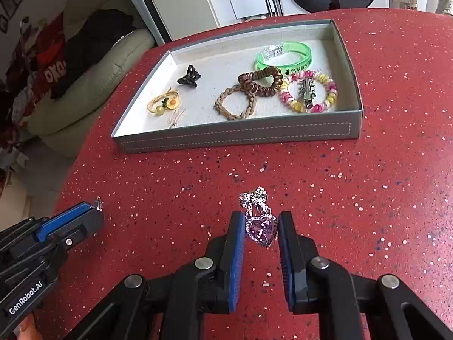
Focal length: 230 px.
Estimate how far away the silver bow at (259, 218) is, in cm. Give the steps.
True size ~ 3.6 cm
Opposite edges: (253, 190), (266, 247)
Size in pixels = sqrt((266 - 253)**2 + (247 - 190)**2) = 58 px
Depth = focal length * true size / size in pixels = 230 * 3.6 / 58 = 14.3 cm
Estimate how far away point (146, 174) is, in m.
0.25
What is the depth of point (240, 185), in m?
0.21
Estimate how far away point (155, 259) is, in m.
0.19
